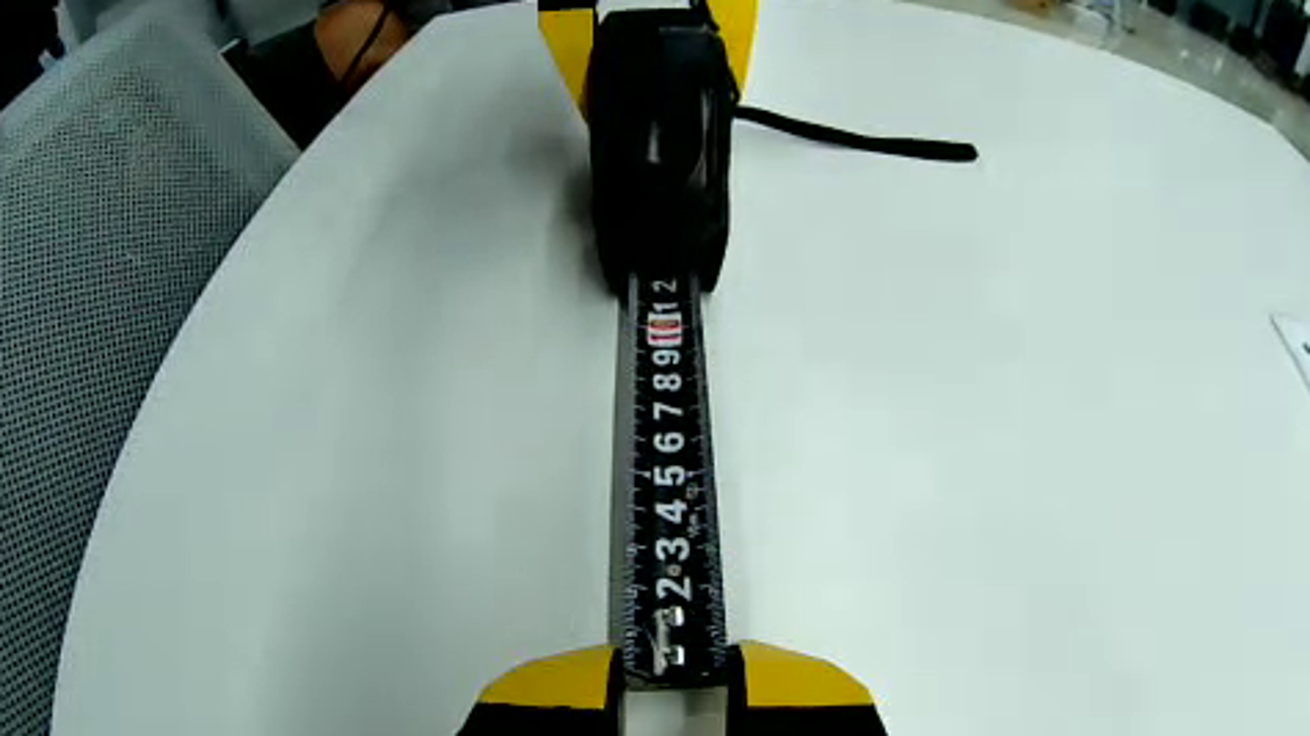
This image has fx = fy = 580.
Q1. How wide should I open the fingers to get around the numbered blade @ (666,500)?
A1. approx. 24 millimeters

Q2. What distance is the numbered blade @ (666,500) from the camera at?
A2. approx. 141 millimeters

